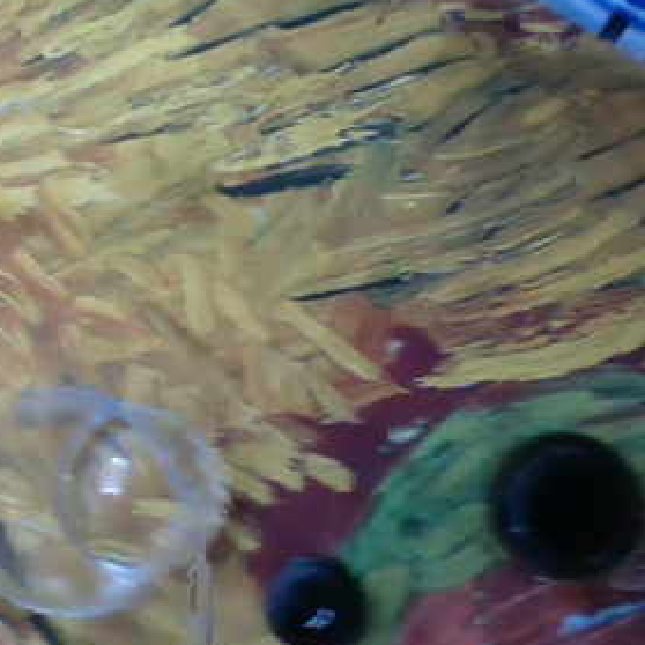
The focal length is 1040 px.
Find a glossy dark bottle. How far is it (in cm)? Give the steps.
Position in the image: (567, 488)
Endpoints: (491, 506), (641, 506)
Size in the image = 641 - 491 = 150 px
Real size ~ 5.1 cm
Depth = focal length * real size / size in the image = 1040 * 5.1 / 150 = 35.4 cm
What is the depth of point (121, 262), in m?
0.499
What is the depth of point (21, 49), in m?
0.514
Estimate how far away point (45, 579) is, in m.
0.499
